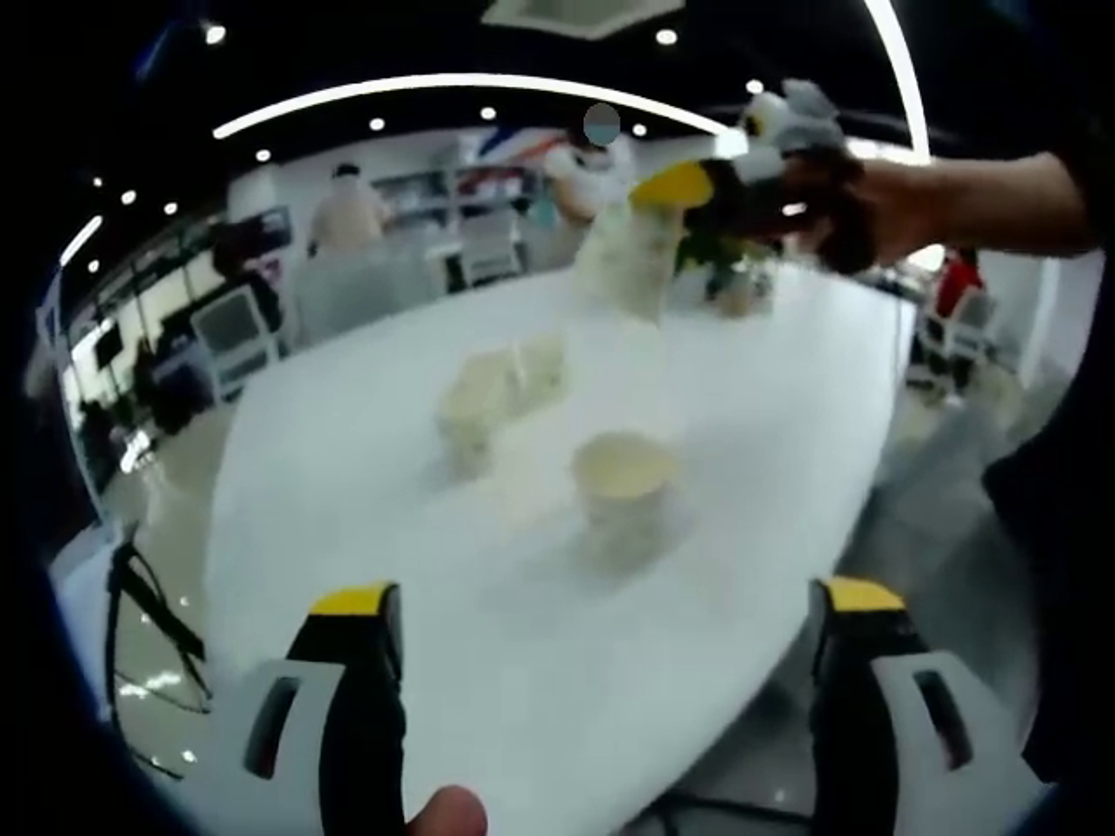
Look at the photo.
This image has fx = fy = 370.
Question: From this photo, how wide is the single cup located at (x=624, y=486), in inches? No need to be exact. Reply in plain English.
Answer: The single cup located at (x=624, y=486) measures 2 in across.

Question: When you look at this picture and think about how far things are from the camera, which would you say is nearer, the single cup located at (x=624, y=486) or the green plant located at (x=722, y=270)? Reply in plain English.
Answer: Between the single cup located at (x=624, y=486) and the green plant located at (x=722, y=270), the lens is nearest to the single cup.

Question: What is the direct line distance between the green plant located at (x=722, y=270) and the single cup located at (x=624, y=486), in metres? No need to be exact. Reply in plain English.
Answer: Going straight from the green plant located at (x=722, y=270) to the single cup located at (x=624, y=486) covers 0.76 m.

